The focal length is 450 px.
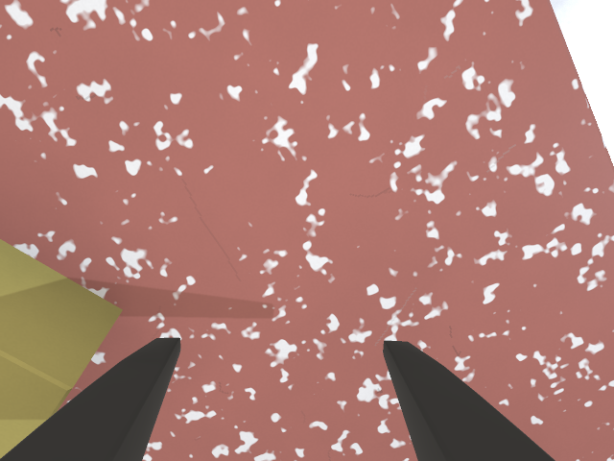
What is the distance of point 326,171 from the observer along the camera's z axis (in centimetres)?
14.6

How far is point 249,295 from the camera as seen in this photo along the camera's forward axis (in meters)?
0.156

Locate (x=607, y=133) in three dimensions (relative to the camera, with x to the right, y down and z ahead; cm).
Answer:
(54.1, -17.6, 85.4)

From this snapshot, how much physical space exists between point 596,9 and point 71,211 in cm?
92.8

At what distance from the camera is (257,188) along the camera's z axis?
14.6cm

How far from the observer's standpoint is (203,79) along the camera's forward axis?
0.440 ft

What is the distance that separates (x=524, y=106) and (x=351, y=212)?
6.3 centimetres

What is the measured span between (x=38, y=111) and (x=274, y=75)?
7.2cm

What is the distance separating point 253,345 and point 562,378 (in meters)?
0.118

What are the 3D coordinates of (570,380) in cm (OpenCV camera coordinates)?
(10.0, 5.7, 17.9)

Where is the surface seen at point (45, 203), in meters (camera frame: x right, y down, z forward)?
(-0.084, -0.009, 0.140)

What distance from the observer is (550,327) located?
171 mm

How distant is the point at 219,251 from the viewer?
15.1 centimetres

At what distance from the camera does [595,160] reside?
15.3 centimetres

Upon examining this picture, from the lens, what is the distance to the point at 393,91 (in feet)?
0.462

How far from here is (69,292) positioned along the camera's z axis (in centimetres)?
14.2

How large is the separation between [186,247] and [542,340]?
0.438 ft
